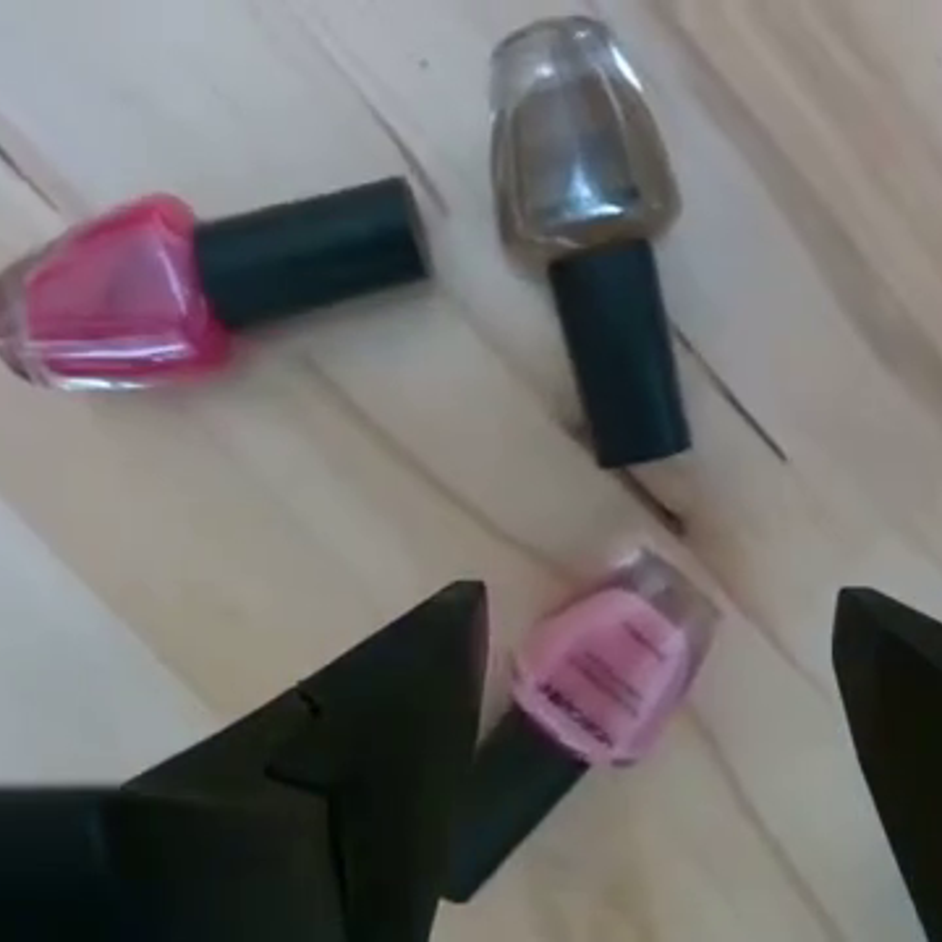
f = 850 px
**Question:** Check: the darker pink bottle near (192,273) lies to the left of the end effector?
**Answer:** yes

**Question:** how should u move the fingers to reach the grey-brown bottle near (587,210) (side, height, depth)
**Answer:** left 0.4 inches, up 1.9 inches and forward 1.3 inches

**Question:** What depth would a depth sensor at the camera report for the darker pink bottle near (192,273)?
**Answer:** 4.9 inches

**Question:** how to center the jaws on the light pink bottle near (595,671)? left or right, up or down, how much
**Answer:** left 0.3 inches and down 0.9 inches

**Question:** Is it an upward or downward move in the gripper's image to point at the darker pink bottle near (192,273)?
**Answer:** up

